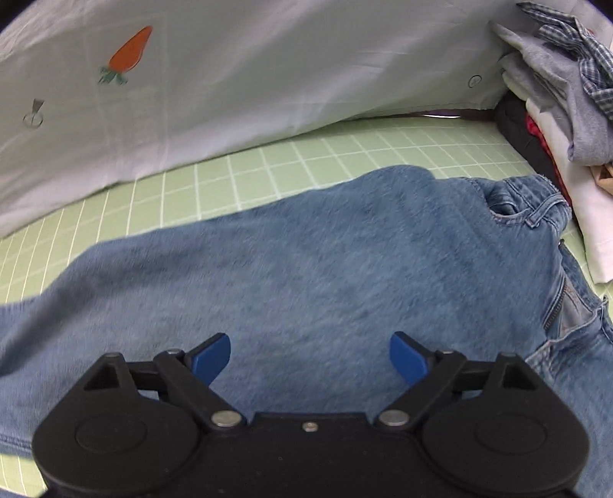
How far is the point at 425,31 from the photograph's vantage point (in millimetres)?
216

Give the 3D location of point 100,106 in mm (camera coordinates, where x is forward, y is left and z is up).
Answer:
(195, 216, 161)

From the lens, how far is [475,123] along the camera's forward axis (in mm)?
390

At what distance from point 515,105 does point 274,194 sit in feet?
1.335

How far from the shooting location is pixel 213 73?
21.8 centimetres

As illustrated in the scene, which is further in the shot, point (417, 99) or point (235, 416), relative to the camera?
point (417, 99)

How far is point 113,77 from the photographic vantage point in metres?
0.175

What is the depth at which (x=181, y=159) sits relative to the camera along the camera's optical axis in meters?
0.280

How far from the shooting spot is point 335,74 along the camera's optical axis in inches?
9.99

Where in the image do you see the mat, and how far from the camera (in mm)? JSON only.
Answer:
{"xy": [267, 172], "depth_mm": 277}

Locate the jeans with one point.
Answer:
(306, 249)

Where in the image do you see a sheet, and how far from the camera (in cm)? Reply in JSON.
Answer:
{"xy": [267, 77], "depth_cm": 24.0}

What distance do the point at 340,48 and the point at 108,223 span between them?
0.295 meters

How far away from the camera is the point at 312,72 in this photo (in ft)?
0.809

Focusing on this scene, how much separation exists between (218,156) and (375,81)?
0.200 metres

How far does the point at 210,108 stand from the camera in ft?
0.830

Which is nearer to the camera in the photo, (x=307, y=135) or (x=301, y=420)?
(x=301, y=420)

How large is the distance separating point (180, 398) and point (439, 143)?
15.60 inches

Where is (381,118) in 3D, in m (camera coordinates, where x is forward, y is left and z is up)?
(0.357, -0.098, 0.207)

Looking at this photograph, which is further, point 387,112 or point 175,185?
point 387,112
